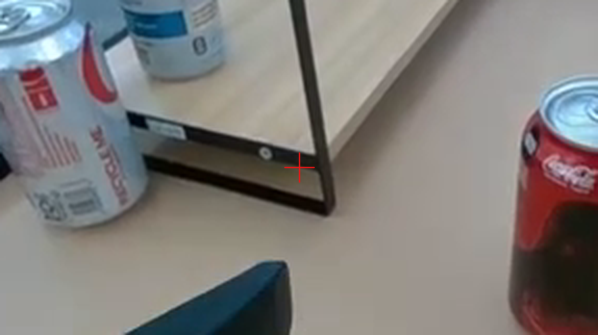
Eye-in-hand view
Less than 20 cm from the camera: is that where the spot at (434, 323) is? no
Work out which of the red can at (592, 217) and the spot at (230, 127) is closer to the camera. the red can at (592, 217)
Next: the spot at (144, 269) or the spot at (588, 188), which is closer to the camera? the spot at (588, 188)
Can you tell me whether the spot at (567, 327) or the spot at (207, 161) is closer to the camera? the spot at (567, 327)
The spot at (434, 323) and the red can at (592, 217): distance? 12.2 cm
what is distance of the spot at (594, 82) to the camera 28.0 cm
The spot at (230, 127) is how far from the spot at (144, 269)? 9.6 cm
